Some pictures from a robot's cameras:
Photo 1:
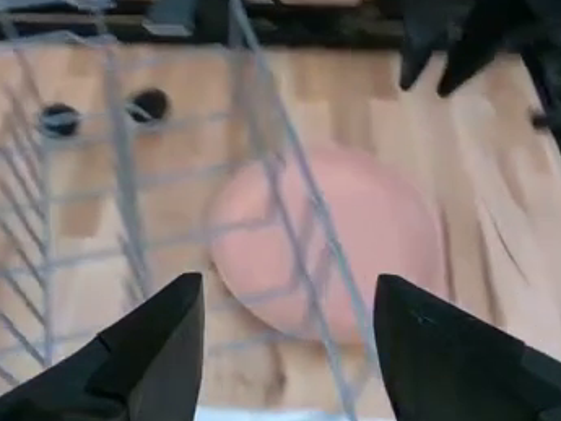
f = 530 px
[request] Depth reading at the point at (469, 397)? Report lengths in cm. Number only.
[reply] 7.0
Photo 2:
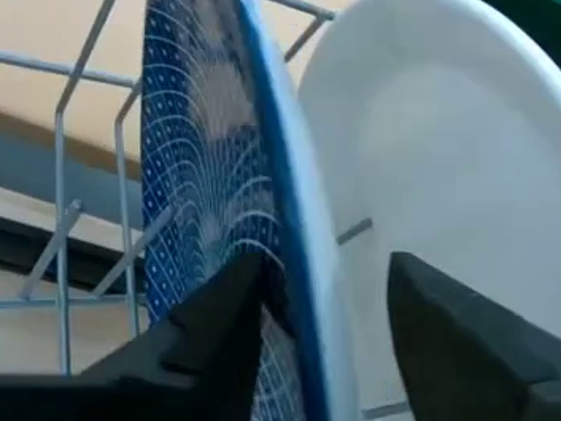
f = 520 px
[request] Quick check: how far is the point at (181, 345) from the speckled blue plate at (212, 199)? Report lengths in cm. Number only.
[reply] 7.9
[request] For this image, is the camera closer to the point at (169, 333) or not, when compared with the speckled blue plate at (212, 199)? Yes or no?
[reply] yes
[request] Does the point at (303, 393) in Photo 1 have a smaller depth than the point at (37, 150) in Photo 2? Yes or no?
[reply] no
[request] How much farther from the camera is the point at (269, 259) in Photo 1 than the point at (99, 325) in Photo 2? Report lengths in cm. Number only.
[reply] 19.3
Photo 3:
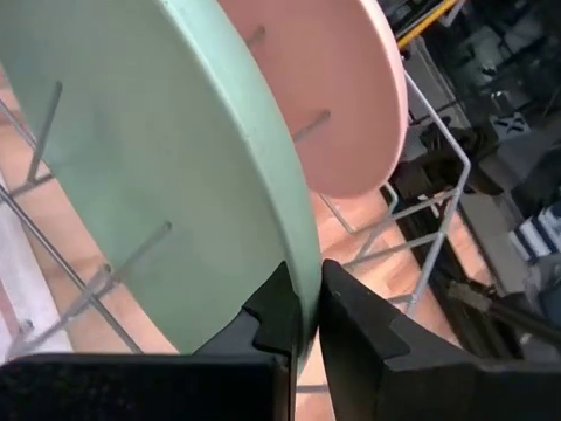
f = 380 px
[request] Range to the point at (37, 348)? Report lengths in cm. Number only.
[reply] 22.5
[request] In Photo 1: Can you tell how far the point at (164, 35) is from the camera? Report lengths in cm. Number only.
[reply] 63.2
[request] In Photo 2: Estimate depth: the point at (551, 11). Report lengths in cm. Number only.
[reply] 14.1
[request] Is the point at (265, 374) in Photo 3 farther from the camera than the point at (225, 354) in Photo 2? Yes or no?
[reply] no
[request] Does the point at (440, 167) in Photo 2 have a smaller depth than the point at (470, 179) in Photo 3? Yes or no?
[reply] yes
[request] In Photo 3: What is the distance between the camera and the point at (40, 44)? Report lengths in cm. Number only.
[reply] 14.4
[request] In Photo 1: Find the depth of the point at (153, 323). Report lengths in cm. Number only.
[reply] 7.9
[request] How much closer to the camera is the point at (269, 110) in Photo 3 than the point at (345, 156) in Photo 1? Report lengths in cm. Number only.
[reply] 46.8
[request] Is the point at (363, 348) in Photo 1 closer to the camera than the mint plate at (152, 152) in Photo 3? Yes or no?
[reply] no
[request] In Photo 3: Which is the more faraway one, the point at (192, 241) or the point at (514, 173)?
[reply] point at (514, 173)
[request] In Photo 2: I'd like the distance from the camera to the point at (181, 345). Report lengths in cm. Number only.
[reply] 6.6
